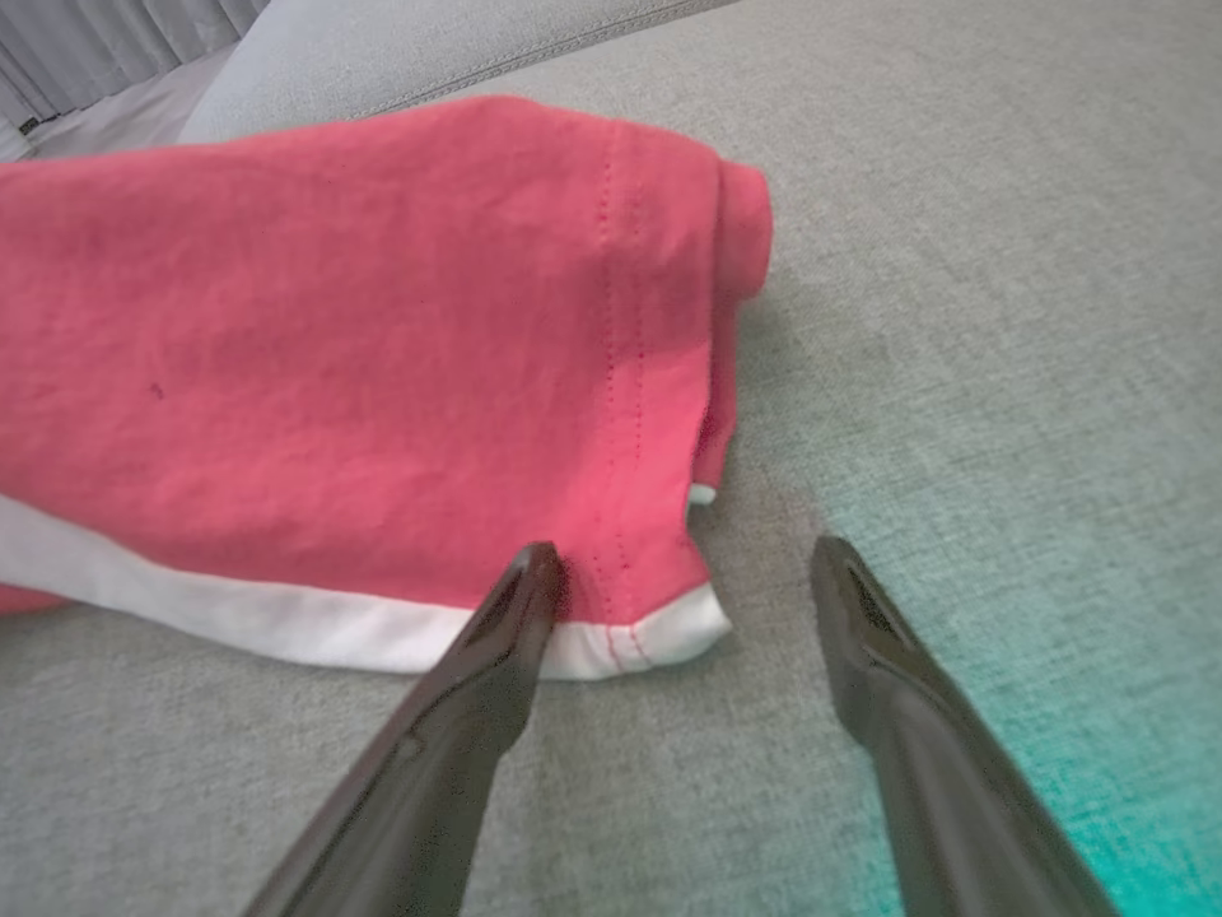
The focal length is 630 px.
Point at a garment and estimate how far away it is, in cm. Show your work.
Location: (281, 367)
Opposite edges: (297, 660), (318, 128)
Size in pixels = sqrt((318 - 297)^2 + (660 - 128)^2) = 532 px
Actual size: about 9.1 cm
Depth = focal length * actual size / size in pixels = 630 * 9.1 / 532 = 10.8 cm
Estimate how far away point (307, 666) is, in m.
0.107
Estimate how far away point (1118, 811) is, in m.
0.075
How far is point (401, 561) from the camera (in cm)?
10.5
